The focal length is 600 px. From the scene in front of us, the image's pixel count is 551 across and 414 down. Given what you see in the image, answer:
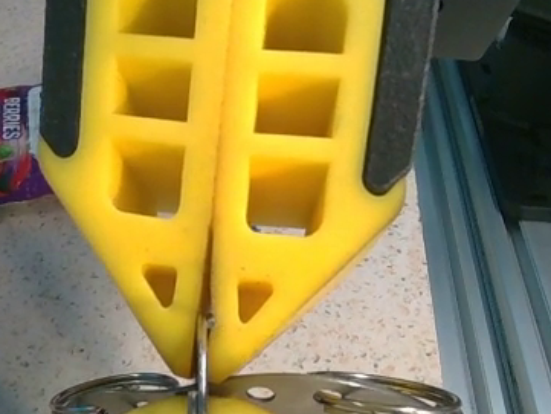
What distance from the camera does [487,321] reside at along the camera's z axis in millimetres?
311

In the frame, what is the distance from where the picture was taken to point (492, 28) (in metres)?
0.127

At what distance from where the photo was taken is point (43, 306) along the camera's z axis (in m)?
0.296

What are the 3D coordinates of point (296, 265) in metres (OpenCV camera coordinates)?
(0.003, 0.008, 0.080)

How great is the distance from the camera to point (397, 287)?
317 mm

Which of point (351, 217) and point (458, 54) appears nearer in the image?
point (351, 217)

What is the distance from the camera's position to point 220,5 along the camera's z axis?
77 mm

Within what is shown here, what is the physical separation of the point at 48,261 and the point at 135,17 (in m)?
0.267

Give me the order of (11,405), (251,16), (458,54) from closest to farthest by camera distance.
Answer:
(251,16), (458,54), (11,405)

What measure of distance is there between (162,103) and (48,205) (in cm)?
29.5

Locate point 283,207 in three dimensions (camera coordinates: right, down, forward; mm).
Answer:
(1, 0, 90)

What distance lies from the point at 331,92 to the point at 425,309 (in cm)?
24.7

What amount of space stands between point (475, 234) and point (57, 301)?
9.30 inches

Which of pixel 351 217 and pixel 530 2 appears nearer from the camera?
pixel 351 217

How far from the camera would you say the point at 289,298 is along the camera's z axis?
3.16 inches

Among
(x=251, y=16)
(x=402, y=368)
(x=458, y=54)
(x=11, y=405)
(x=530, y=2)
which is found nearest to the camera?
(x=251, y=16)

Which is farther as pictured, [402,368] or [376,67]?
[402,368]

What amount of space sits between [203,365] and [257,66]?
0.040 m

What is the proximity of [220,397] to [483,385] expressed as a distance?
0.737 ft

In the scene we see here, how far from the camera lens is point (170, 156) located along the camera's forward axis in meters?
0.081

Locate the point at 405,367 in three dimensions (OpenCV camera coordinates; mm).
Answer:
(59, 74, 282)

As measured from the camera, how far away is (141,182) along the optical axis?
3.47 inches

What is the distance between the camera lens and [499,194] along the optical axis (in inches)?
14.56
